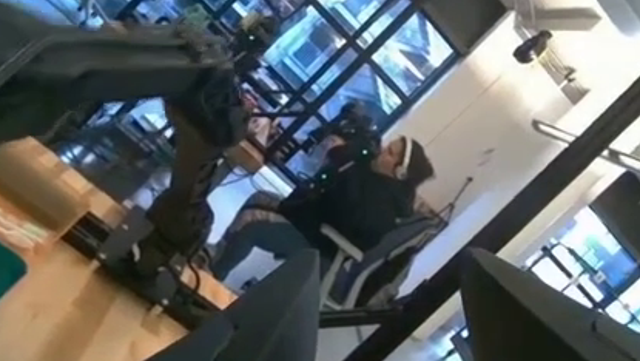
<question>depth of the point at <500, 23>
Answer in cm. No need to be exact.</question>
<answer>Approximately 458 cm.</answer>
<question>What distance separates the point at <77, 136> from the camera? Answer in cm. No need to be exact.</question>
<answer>The depth is 270 cm.</answer>
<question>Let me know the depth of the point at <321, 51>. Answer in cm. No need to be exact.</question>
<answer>Somewhere near 423 cm.</answer>
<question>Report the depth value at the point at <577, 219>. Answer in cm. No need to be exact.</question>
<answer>The camera is 461 cm from the point at <577, 219>.</answer>
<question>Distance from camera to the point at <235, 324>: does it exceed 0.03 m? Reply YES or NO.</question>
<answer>YES</answer>
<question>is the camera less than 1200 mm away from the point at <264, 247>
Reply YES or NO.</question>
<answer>NO</answer>
